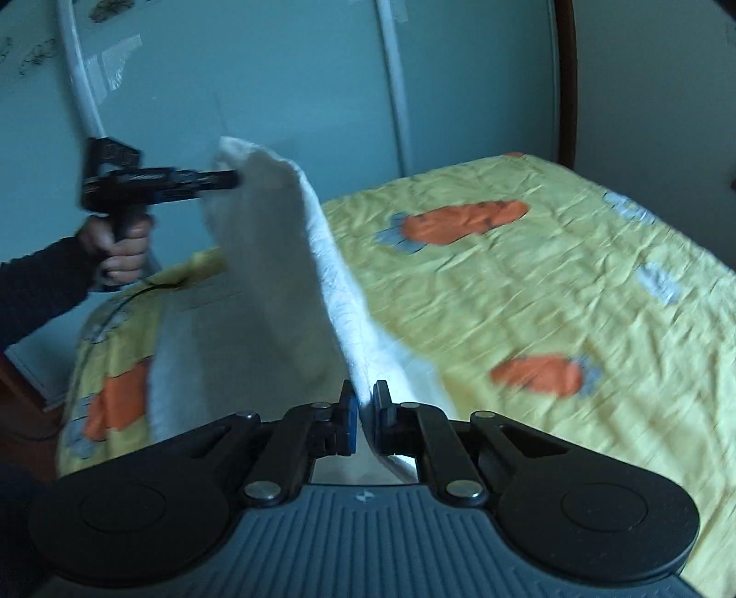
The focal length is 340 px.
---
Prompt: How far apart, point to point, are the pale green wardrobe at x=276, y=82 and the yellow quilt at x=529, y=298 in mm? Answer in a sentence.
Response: distance from the pale green wardrobe at x=276, y=82 to the yellow quilt at x=529, y=298 is roughly 746 mm

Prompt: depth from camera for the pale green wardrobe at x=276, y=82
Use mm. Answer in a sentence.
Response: The image puts the pale green wardrobe at x=276, y=82 at a depth of 685 mm.

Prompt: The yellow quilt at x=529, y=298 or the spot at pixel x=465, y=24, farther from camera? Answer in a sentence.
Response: Comparing the spot at pixel x=465, y=24 and the yellow quilt at x=529, y=298, the more distant object is the spot at pixel x=465, y=24.

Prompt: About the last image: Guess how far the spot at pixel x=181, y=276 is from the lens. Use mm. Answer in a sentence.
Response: In camera coordinates, the spot at pixel x=181, y=276 has a depth of 458 mm.

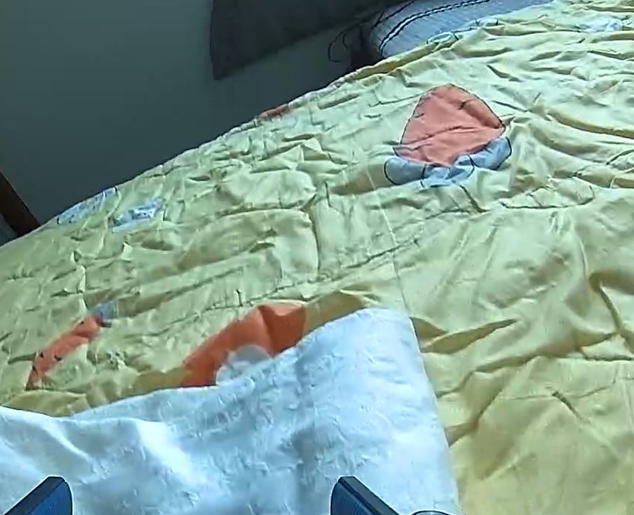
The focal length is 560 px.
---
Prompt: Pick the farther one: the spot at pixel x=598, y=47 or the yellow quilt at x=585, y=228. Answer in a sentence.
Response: Comparing the spot at pixel x=598, y=47 with the yellow quilt at x=585, y=228, the object at greater depth is the spot at pixel x=598, y=47.

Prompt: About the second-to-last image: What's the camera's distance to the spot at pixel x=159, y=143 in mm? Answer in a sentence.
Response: The range from the camera to the spot at pixel x=159, y=143 is 647 mm.

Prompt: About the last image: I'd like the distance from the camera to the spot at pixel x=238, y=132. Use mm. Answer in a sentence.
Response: Seen from the camera, the spot at pixel x=238, y=132 lies at a depth of 737 mm.

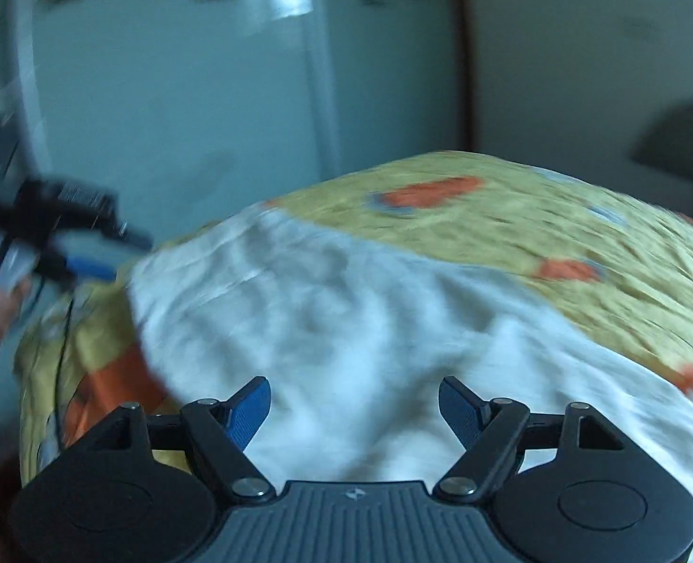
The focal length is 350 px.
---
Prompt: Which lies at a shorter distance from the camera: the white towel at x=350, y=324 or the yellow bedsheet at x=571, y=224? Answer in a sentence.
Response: Of the white towel at x=350, y=324 and the yellow bedsheet at x=571, y=224, the shallower in depth is the white towel.

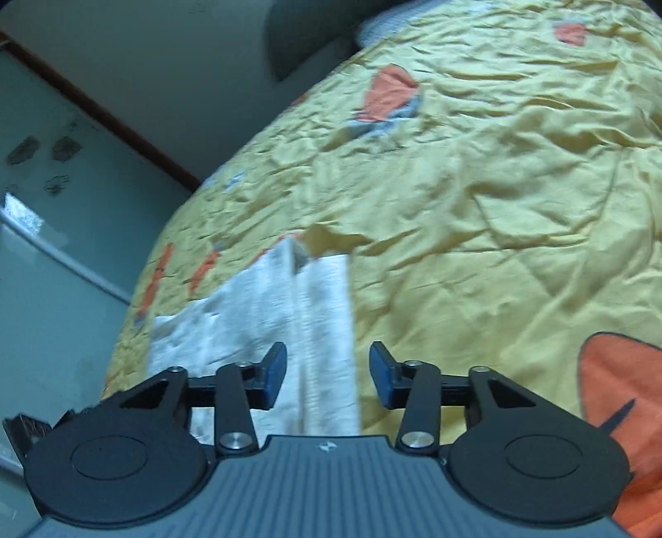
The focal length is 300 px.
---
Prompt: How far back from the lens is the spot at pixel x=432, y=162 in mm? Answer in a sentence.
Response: The spot at pixel x=432, y=162 appears at a camera distance of 226 mm.

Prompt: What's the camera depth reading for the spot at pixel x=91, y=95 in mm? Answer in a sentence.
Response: The camera sees the spot at pixel x=91, y=95 at a depth of 1078 mm.

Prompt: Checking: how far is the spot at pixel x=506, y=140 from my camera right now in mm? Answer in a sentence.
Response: By my estimate, the spot at pixel x=506, y=140 is 180 mm from the camera.

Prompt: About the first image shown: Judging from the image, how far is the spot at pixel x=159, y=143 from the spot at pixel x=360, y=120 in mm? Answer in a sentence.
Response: distance from the spot at pixel x=159, y=143 to the spot at pixel x=360, y=120 is roughly 521 mm

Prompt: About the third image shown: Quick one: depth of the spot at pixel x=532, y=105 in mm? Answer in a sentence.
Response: The spot at pixel x=532, y=105 lies at roughly 1205 mm from the camera.

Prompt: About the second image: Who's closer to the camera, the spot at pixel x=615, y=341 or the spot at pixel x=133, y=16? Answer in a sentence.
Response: Looking at the spot at pixel x=615, y=341 and the spot at pixel x=133, y=16, the camera sits closer to the spot at pixel x=615, y=341.

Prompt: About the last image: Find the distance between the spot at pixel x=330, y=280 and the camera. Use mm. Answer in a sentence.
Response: The estimated depth of the spot at pixel x=330, y=280 from the camera is 230 mm.

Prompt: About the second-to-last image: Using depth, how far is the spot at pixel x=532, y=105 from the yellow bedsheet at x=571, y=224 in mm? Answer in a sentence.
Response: As the crow flies, the spot at pixel x=532, y=105 to the yellow bedsheet at x=571, y=224 is 1133 mm.

